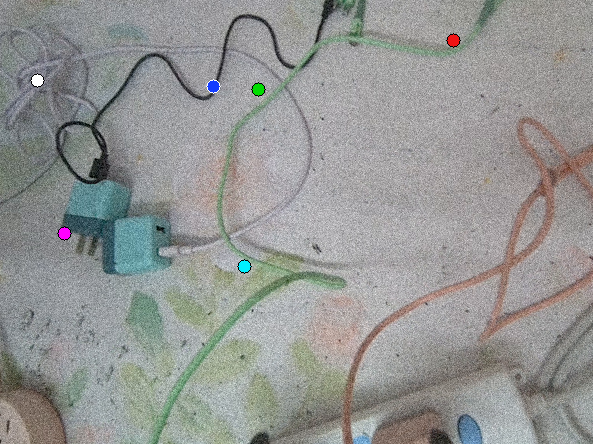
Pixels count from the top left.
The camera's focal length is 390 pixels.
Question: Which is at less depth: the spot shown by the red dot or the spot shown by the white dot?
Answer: spot shown by the red dot

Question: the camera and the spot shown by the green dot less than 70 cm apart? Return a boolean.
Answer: True

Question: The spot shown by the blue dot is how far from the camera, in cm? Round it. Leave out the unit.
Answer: 36

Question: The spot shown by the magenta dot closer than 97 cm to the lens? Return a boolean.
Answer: True

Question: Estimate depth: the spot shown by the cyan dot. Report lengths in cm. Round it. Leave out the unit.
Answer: 32

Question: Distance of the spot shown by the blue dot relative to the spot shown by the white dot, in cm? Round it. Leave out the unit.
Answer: 17

